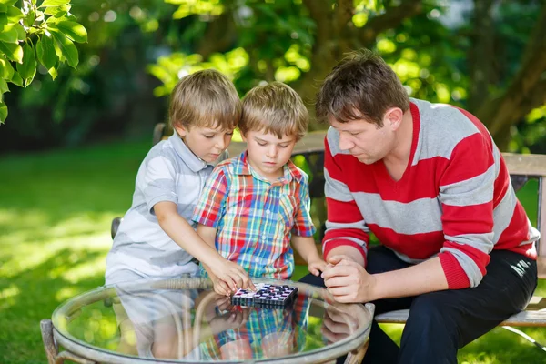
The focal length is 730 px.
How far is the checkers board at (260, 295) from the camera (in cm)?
227.1
